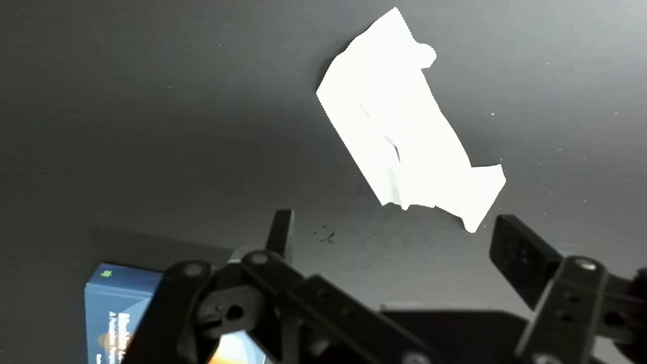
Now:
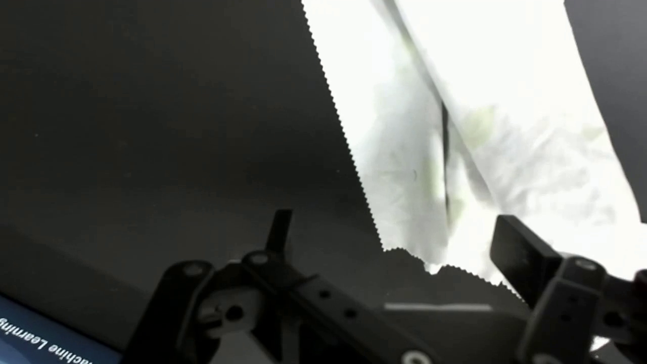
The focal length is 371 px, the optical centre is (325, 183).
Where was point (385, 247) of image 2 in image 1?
[383, 203]
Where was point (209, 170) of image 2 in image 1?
[295, 189]
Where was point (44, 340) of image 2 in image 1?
hidden
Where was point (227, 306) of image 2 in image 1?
on the gripper
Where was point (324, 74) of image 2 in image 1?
[341, 137]
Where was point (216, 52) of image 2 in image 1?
[291, 138]
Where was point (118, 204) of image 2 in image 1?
[251, 216]
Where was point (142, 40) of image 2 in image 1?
[256, 140]
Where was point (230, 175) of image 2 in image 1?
[306, 189]
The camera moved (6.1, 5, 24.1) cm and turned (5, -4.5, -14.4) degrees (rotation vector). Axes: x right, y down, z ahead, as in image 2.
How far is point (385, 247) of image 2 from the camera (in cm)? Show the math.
Match in image 1: (383, 203)
Lens distortion: small
Without the rotation = (383, 203) rotated by (-5, 4.5, 14.4) degrees = (403, 254)
Parallax in x = 403 − 385 = 18 px
Pixels from centre = 403 − 325 = 78 px
Depth = (focal length × move right − pixels from centre × move ahead) ÷ parallax = (371 × 6.1 − 78 × 24.1) ÷ 18 = (2263.1 − 1879.8) ÷ 18 = 383.3 ÷ 18 = 21.3 cm
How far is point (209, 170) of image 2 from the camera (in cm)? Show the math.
Match in image 1: (295, 189)
Lens distortion: small
Without the rotation = (295, 189) rotated by (-5, 4.5, 14.4) degrees = (319, 217)
Parallax in x = 319 − 209 = 110 px
Pixels from centre = 319 − 325 = -6 px
Depth = (focal length × move right − pixels from centre × move ahead) ÷ parallax = (371 × 6.1 − (-6) × 24.1) ÷ 110 = (2263.1 − (-144.6)) ÷ 110 = 2407.7 ÷ 110 = 21.9 cm
